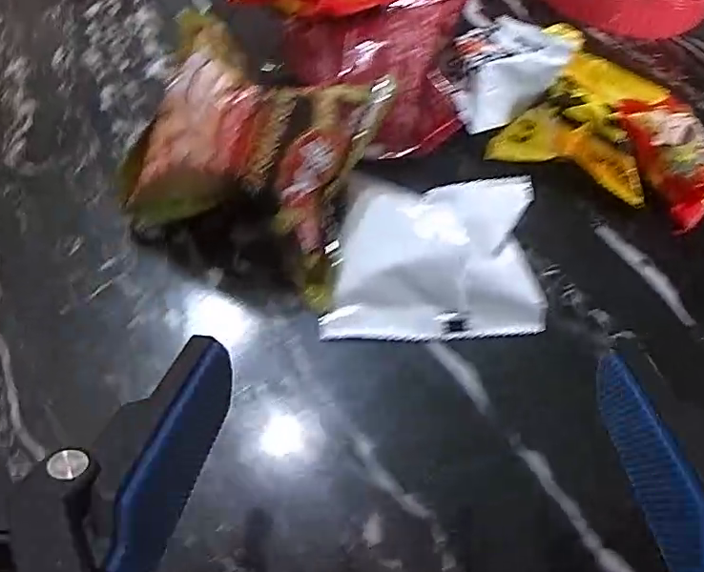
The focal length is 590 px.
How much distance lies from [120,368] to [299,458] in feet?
0.220

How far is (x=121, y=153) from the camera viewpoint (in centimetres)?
24.1

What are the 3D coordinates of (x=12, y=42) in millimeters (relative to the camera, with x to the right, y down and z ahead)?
(-205, -133, 282)

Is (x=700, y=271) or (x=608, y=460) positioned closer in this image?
(x=608, y=460)

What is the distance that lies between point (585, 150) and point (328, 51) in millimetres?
121

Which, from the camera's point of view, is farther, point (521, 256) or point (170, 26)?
point (170, 26)

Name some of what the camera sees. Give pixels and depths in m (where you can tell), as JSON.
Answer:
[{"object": "red bag", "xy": [383, 81]}, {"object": "white pouch", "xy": [430, 260], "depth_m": 0.197}]

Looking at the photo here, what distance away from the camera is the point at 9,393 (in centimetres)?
17.8

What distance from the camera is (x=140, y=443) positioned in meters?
0.085

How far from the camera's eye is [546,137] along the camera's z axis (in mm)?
238

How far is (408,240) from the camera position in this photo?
0.653ft

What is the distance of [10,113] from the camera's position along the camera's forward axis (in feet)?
0.820

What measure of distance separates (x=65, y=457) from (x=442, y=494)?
0.123 m

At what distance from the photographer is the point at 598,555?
0.532 feet

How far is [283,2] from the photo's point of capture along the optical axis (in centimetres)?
24.5

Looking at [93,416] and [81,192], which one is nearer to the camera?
[93,416]

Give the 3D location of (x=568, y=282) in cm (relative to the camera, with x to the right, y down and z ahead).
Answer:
(8.4, 0.0, 21.9)

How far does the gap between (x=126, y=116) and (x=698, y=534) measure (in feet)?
0.876
